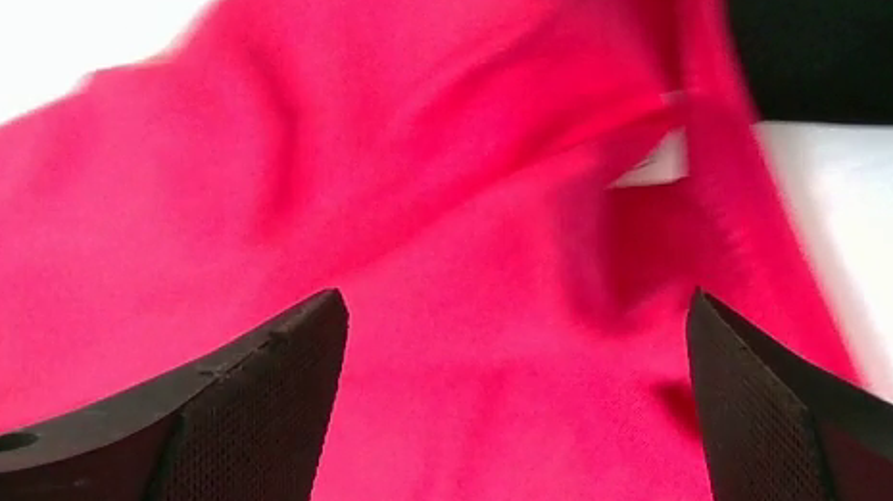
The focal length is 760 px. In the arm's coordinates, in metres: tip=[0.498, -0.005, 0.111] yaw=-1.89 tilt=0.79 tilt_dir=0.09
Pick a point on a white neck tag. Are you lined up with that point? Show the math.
White neck tag: pixel (653, 162)
Spot straight below the gripper: (625, 235)
Gap right in the picture ≈ 0.005 m
Gap up in the picture ≈ 0.022 m
Picture right, in the arm's axes = (cos(yaw), sin(yaw)) = (cos(-1.89), sin(-1.89)) = (-0.314, -0.949)
Picture up, in the arm's axes = (-sin(yaw), cos(yaw)) = (0.949, -0.314)
Move = gap right · picture right + gap up · picture up = 0.005 · (-0.314, -0.949) + 0.022 · (0.949, -0.314) = (0.019, -0.012) m
Goal = tip + move = (0.498, -0.005) + (0.019, -0.012) = (0.517, -0.017) m
Length of the move = √(0.019² + (-0.012)²) = 0.022 m
Lined up (within 0.02 m)? 0.022 ≥ 0.02, so no
